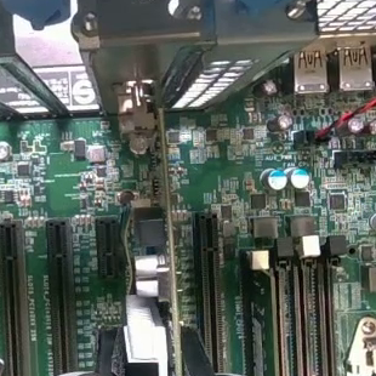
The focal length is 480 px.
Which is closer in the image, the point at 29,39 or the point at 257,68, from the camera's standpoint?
the point at 29,39

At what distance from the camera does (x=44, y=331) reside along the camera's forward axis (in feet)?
0.66

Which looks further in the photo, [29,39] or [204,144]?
[204,144]

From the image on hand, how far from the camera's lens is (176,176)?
0.21 meters

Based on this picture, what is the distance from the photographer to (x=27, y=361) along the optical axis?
0.20 m

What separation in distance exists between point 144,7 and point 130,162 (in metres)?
0.12

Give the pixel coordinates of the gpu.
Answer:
[147, 282]

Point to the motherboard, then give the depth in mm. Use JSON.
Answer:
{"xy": [27, 185], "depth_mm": 198}

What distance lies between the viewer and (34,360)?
200 mm

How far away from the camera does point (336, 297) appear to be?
0.714 feet

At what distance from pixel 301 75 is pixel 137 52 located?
112 millimetres

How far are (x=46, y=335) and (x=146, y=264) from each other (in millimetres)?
83

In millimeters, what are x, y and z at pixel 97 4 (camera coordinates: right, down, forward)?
(-18, -36, 91)

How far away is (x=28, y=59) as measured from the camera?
10.1 cm

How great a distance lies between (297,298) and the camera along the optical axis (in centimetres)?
21.2

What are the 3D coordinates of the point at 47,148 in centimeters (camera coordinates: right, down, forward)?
(-6.0, -1.7, 19.8)

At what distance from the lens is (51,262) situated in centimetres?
19.6

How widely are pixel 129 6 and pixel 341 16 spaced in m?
0.09

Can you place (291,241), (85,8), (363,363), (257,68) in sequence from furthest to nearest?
(363,363)
(291,241)
(257,68)
(85,8)
